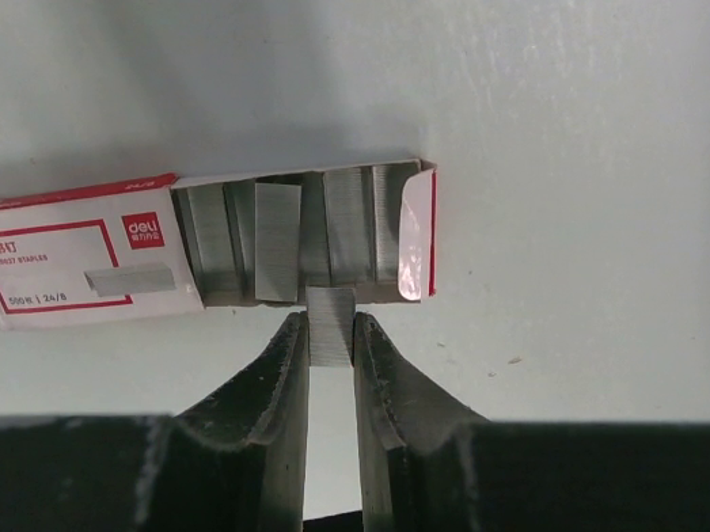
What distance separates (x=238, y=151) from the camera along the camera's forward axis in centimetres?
14.4

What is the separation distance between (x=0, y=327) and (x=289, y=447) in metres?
0.131

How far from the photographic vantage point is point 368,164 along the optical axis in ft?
0.463

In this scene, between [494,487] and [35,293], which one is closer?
[494,487]

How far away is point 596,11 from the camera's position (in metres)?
0.126

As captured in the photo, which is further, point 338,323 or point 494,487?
point 338,323

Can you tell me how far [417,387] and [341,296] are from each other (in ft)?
0.179

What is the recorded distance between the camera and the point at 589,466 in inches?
1.29

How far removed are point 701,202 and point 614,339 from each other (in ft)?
0.157

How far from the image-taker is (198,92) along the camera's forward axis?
0.451 feet

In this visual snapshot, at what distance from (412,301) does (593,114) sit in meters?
0.069

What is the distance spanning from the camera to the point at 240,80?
136 mm

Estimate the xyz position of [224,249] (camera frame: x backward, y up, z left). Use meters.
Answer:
(-0.149, 0.005, 0.037)

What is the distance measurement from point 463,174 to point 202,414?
0.318ft

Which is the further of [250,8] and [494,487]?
[250,8]

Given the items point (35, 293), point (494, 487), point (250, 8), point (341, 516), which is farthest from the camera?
point (341, 516)

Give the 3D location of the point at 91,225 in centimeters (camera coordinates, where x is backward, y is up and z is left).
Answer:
(-14.3, 1.1, 7.3)

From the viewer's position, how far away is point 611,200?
5.80 inches

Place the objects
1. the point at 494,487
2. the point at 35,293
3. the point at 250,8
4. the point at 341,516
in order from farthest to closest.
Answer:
the point at 341,516 → the point at 35,293 → the point at 250,8 → the point at 494,487

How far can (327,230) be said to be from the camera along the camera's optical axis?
0.147m

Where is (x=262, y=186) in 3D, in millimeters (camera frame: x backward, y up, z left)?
(-141, 21, 25)

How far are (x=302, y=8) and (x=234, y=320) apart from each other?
94 mm

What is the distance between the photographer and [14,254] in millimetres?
148
